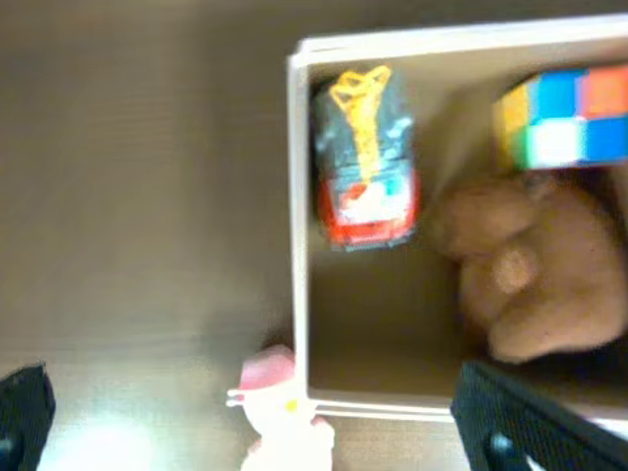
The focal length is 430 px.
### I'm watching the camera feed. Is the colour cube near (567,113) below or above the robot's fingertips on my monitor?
above

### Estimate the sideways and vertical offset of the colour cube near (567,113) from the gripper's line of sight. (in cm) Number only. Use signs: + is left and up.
(-16.9, +3.2)

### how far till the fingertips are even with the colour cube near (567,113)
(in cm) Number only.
16.6

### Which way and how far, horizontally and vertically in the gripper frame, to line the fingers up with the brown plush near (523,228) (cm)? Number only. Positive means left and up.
(-14.4, -2.4)

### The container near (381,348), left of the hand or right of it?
right

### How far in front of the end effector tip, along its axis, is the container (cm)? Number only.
17.2

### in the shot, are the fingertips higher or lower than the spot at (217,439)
higher

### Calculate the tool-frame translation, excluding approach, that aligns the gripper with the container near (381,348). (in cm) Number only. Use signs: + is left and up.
(-9.1, -13.8)

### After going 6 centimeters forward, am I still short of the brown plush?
yes

